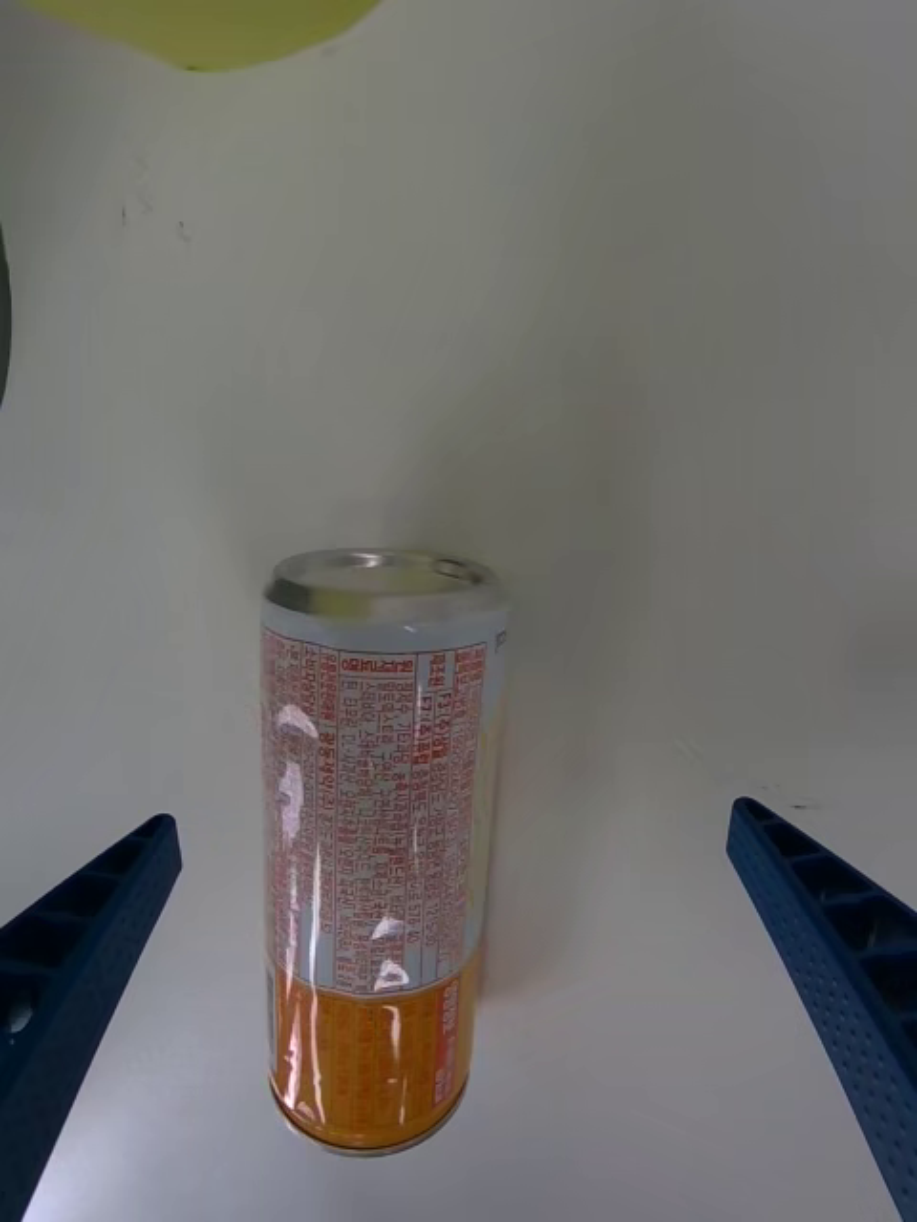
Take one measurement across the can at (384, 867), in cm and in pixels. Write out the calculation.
Real span ≈ 14.0 cm
Edge pixels: (384, 550), (384, 1152)
Apparent span = 1152 - 550 = 602 px
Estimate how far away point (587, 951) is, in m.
0.190
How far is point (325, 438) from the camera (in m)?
0.189
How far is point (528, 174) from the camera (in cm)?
15.4
